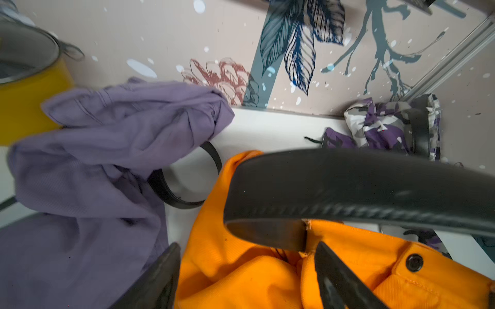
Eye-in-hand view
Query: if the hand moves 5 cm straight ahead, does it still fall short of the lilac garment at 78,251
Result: yes
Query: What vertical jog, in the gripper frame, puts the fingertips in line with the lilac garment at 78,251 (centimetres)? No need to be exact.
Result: In the gripper frame, the vertical correction needed to align with the lilac garment at 78,251 is 11 cm down.
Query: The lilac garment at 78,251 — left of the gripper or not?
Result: yes
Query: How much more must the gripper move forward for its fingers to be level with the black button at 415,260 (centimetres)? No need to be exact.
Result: Around 6 cm to go.
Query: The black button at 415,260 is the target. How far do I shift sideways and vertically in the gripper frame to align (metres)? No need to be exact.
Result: Aligning the claw with the black button at 415,260 in the tool frame takes 0.18 m to the right and 0.10 m down.
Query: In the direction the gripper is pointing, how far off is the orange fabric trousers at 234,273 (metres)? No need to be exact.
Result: 0.06 m from the fingertips.
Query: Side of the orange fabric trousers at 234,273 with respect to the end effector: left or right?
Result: From what I can see, left.
